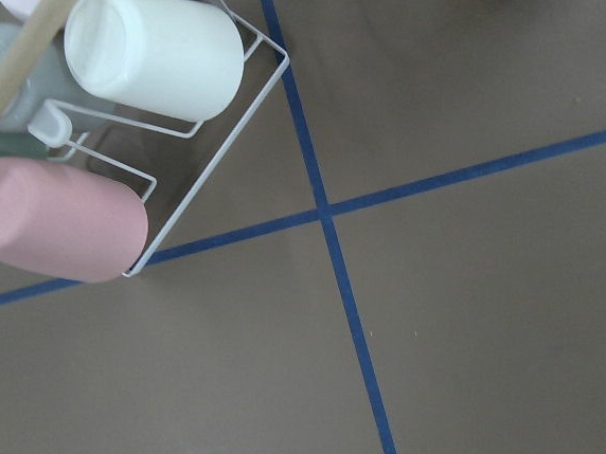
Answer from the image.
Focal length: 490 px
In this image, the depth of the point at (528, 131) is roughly 379 millimetres.
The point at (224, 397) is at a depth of 415 millimetres.
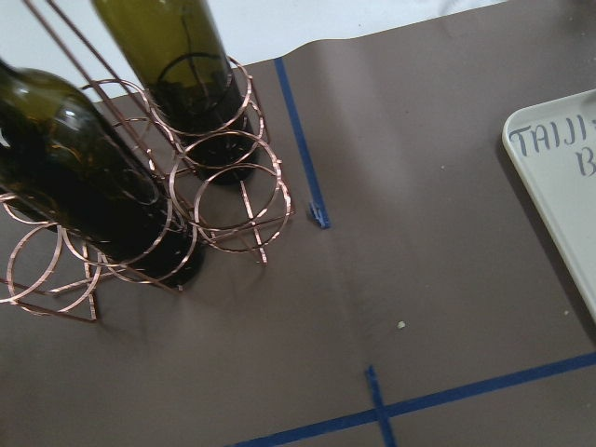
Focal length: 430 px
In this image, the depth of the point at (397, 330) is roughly 394 millimetres.
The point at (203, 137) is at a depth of 378 millimetres.
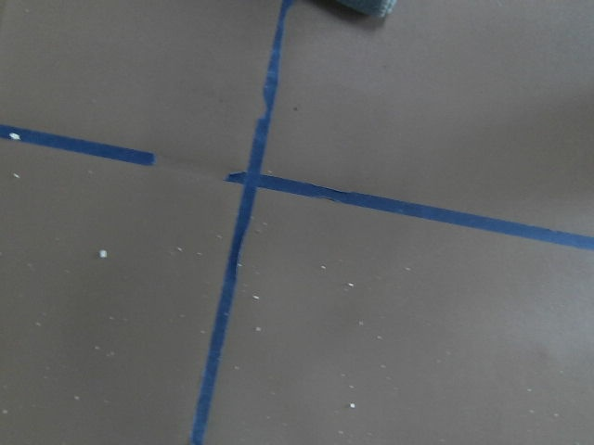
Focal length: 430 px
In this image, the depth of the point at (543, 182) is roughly 325 millimetres.
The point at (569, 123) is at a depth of 325 millimetres.
